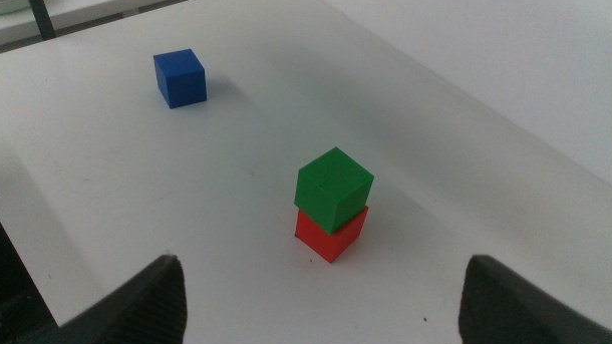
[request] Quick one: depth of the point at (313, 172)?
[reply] 40.1 cm
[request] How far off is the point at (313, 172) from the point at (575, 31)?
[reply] 37.0 cm
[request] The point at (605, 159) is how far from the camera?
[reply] 56.9 cm
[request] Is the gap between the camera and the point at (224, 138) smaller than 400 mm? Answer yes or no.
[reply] No
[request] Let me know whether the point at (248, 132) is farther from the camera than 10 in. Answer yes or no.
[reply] Yes
